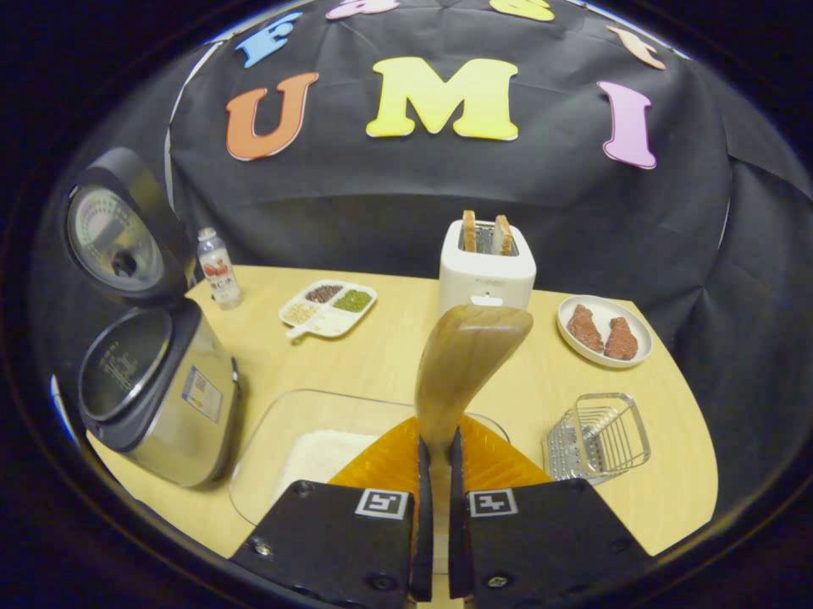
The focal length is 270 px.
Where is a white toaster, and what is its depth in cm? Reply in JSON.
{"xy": [486, 271], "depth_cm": 32.1}
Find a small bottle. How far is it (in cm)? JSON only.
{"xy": [218, 268], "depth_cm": 41.7}
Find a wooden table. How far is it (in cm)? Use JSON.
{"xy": [393, 355], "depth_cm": 41.4}
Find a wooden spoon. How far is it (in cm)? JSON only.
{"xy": [469, 355], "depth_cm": 8.6}
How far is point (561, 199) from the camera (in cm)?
56.5
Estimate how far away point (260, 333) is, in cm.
44.0
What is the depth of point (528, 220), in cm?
61.0
